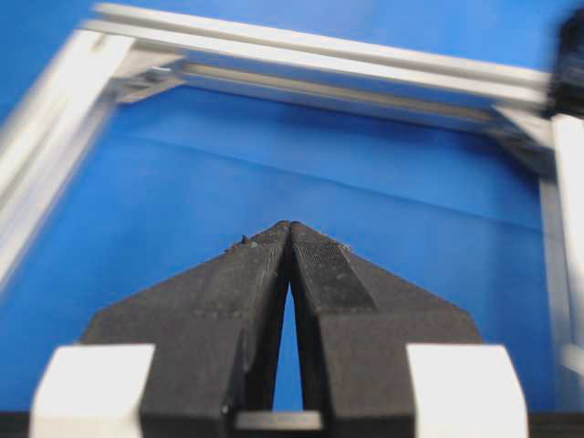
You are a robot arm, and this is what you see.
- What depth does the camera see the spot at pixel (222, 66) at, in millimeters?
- 349mm
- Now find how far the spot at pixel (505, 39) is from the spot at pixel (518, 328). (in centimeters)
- 23.8cm
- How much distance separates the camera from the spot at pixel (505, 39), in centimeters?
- 40.9cm
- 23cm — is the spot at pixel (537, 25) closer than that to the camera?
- No
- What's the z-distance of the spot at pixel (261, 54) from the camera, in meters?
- 0.336m
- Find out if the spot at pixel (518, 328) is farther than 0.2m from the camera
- Yes
